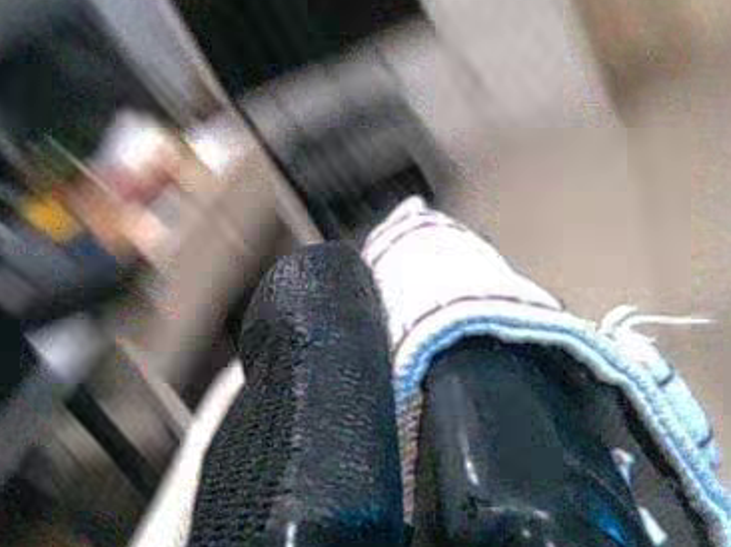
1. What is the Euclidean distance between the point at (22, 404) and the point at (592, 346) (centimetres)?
Just about 91.9 centimetres.
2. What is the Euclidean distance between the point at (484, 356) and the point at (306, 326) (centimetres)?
Just about 1.6 centimetres.
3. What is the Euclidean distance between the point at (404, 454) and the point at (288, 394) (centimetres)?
Just about 1.1 centimetres.
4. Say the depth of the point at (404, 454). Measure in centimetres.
Around 6.8 centimetres.
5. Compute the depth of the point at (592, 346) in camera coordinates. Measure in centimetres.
It's 7.7 centimetres away.
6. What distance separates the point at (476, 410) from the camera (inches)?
Looks like 2.5 inches.
